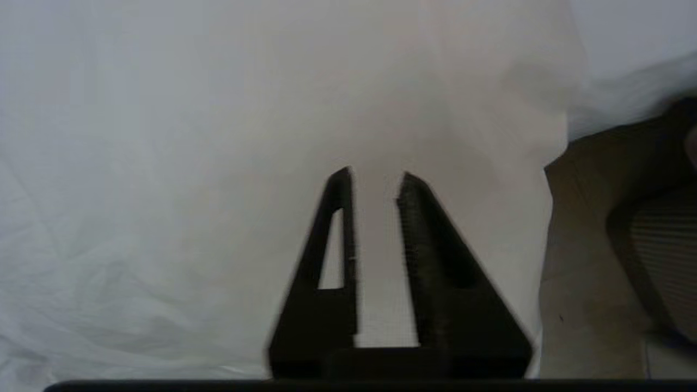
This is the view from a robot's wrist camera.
Input: Checking: how far is pixel (81,111) from my camera right now? Tell me briefly.
Output: It's about 18.6 cm away.
Input: farther from camera: pixel (628,318) or pixel (102,284)? Tell me briefly.
Output: Farther: pixel (628,318)
Input: Let me check the distance from pixel (81,111) to pixel (102,284). Tell me briefly.
Output: About 10.5 cm, straight-line.
Input: Distance from camera to pixel (63,277): does it exceed 30 cm? Reply YES or NO.
Output: NO
